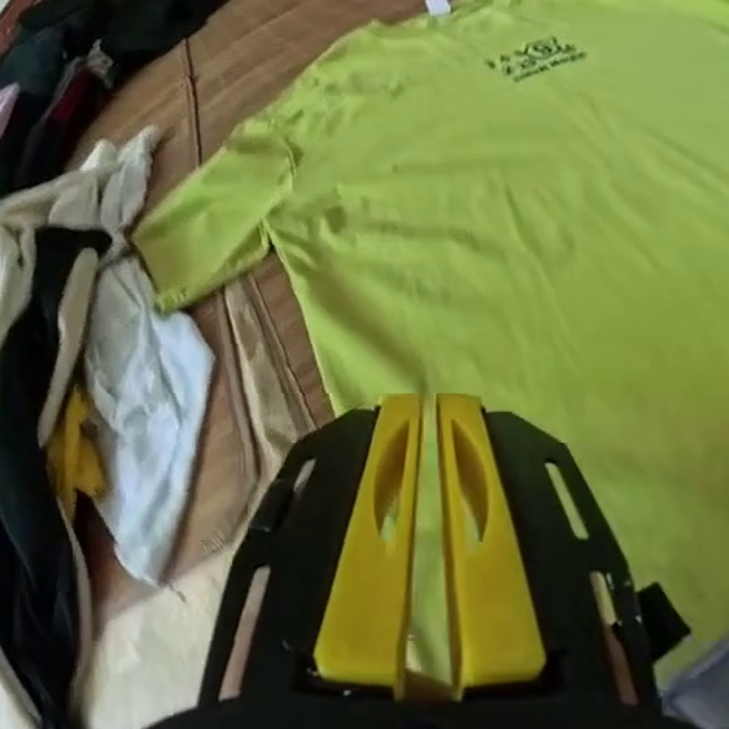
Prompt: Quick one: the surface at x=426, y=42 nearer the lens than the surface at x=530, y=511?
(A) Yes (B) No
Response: (B)

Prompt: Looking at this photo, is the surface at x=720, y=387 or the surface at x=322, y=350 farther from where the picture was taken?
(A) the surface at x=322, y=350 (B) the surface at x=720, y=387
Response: (A)

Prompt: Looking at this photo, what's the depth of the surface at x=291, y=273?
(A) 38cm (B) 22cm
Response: (A)

